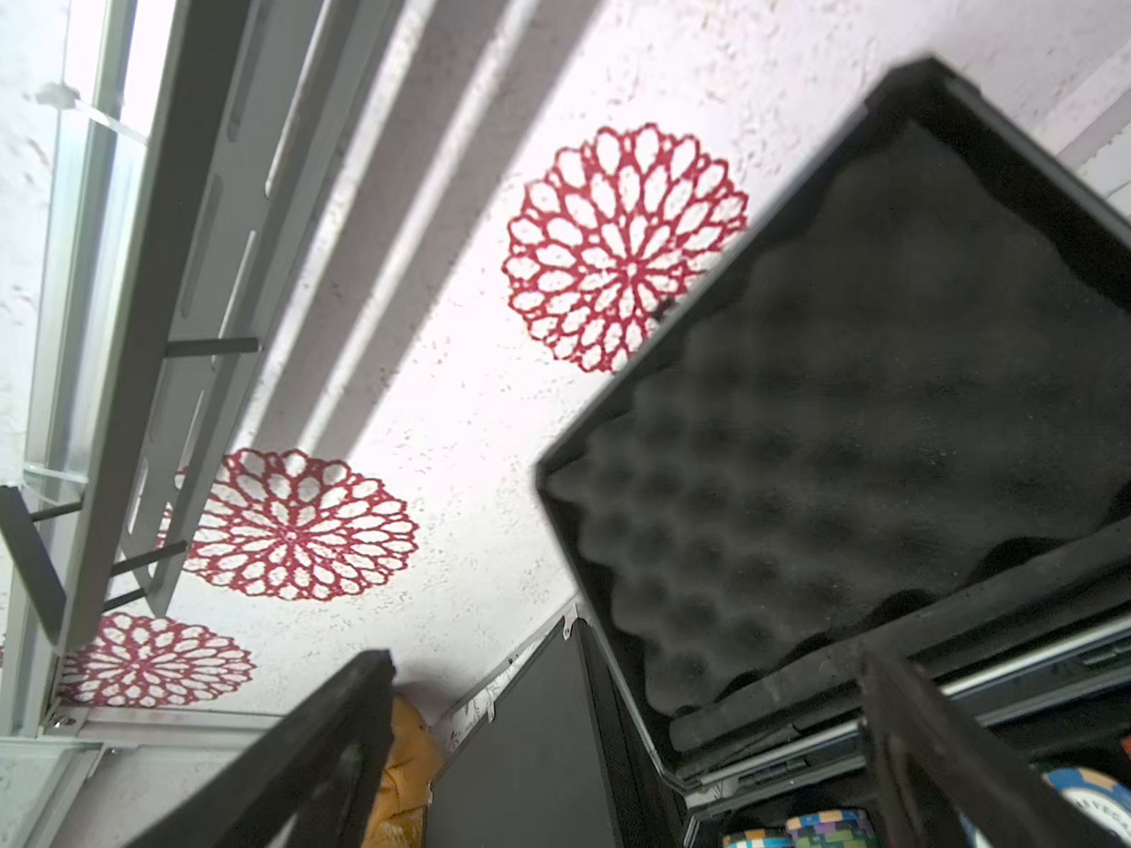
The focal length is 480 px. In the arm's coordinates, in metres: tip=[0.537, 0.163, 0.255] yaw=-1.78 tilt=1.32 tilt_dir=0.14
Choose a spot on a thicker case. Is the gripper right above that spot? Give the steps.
Thicker case: pixel (916, 401)
Where the gripper would land: (1047, 760)
Gap right in the picture ≈ 0.027 m, ignoring height (the point only appears left of the landing spot because of the viewpoint)
Gap up in the picture ≈ 0.124 m
Picture right, in the arm's axes = (cos(yaw), sin(yaw)) = (cos(-1.78), sin(-1.78)) = (-0.208, -0.978)
Picture up, in the arm's axes = (-sin(yaw), cos(yaw)) = (0.978, -0.208)
Move = gap right * picture right + gap up * picture up = 0.027 * (-0.208, -0.978) + 0.124 * (0.978, -0.208) = (0.116, -0.052) m
New position = tip + move = (0.537, 0.163) + (0.116, -0.052) = (0.653, 0.111) m
Distance to move = sqrt(0.116^2 + (-0.052)^2) = 0.127 m
Lined up (within 0.02 m)? 0.127 >= 0.02, so no
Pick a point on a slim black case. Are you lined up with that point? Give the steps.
Slim black case: pixel (518, 755)
Where the gripper would land: (1047, 760)
Gap right in the picture ≈ -0.362 m
Gap up in the picture ≈ 0.023 m
Picture right, in the arm's axes = (cos(yaw), sin(yaw)) = (cos(-1.78), sin(-1.78)) = (-0.208, -0.978)
Picture up, in the arm's axes = (-sin(yaw), cos(yaw)) = (0.978, -0.208)
Move = gap right * picture right + gap up * picture up = -0.362 * (-0.208, -0.978) + 0.023 * (0.978, -0.208) = (0.098, 0.349) m
New position = tip + move = (0.537, 0.163) + (0.098, 0.349) = (0.635, 0.512) m
Distance to move = sqrt(0.098^2 + 0.349^2) = 0.362 m
Lined up (within 0.02 m)? 0.362 >= 0.02, so no
